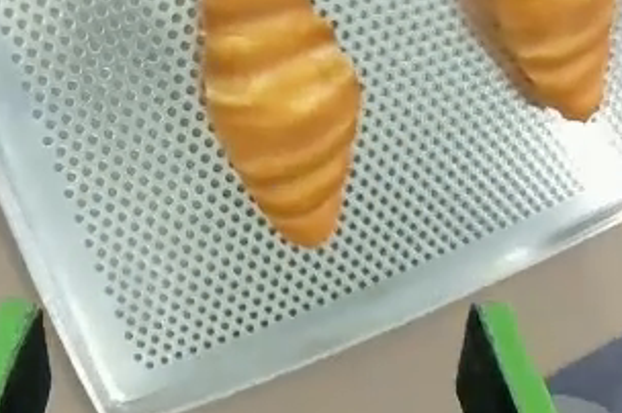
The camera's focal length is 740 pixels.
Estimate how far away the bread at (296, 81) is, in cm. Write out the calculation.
Real size ≈ 6.6 cm
Opposite edges: (214, 127), (345, 55)
Apparent size = √((345 - 214)² + (127 - 55)²) = 149 px
Depth = focal length · real size / apparent size = 740 · 6.6 / 149 = 32.8 cm
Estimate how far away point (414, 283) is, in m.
0.399
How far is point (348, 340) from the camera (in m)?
0.387
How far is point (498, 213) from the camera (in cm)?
40.2
